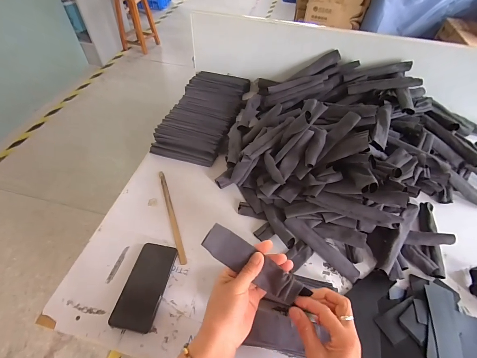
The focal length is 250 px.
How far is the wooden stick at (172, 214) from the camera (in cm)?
61.6
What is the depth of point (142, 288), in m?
0.503
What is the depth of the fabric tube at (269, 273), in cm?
36.3
